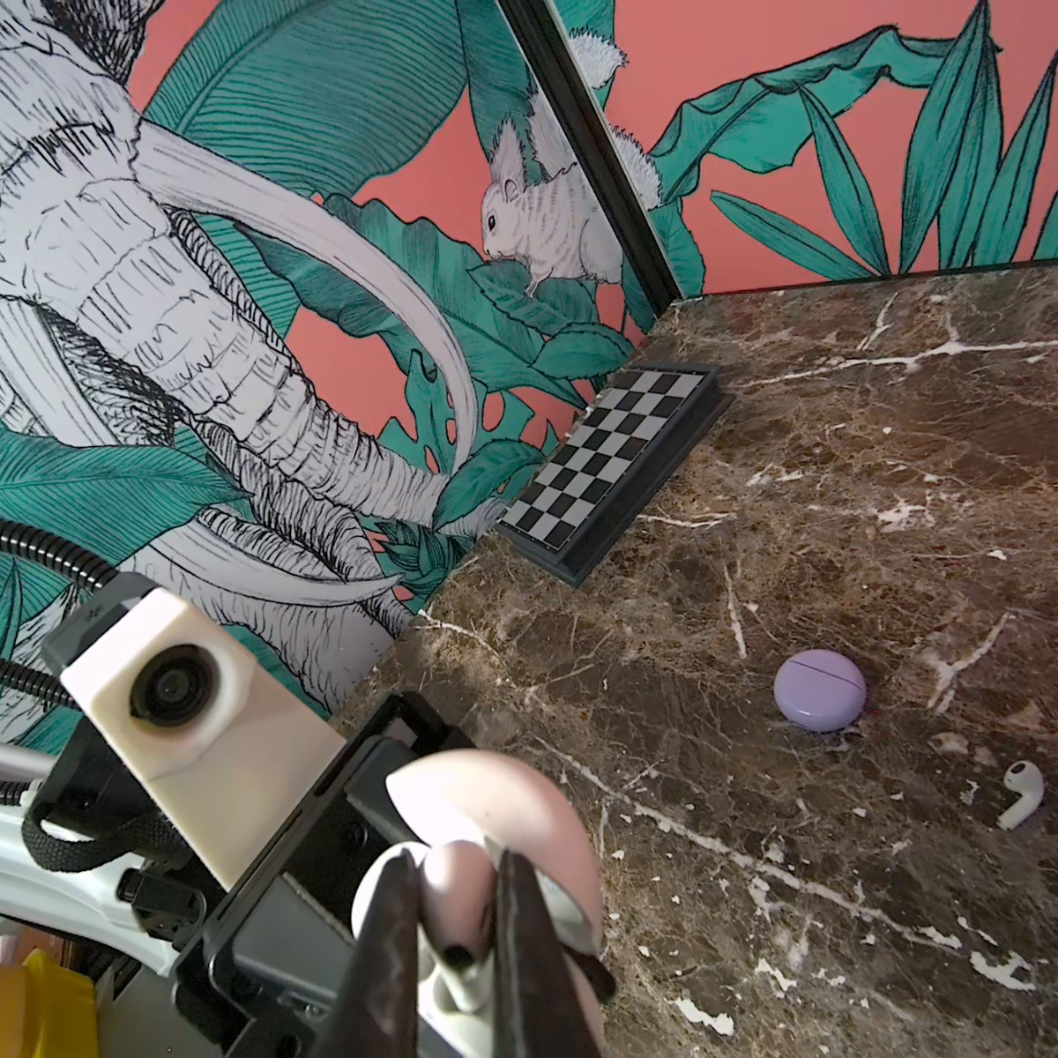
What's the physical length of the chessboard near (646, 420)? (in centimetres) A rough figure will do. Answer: It measures roughly 25 cm.
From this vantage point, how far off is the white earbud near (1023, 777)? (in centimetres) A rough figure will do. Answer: It's 29 cm away.
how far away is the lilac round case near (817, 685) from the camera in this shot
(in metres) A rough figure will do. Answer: 0.37 m, roughly.
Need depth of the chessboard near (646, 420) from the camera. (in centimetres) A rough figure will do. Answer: It's 61 cm away.
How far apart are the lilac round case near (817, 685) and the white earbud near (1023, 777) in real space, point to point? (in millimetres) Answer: 97 mm or so.
